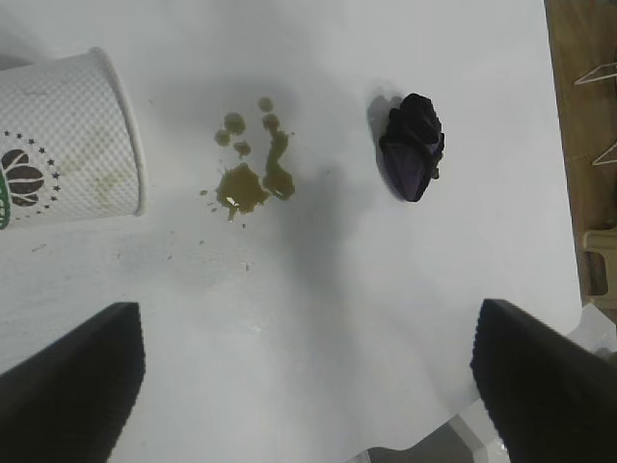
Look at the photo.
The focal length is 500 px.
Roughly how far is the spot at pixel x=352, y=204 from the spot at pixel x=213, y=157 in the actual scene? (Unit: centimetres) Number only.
12.3
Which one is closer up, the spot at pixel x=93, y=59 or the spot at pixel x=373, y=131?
spot at pixel x=93, y=59
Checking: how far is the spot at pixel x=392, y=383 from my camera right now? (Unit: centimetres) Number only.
43.5
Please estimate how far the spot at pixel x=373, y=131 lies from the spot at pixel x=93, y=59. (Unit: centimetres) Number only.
24.1
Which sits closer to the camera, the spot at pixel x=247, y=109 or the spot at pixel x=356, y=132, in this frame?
spot at pixel x=247, y=109
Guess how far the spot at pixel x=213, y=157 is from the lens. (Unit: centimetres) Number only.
34.3
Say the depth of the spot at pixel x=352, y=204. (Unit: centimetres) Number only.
40.6
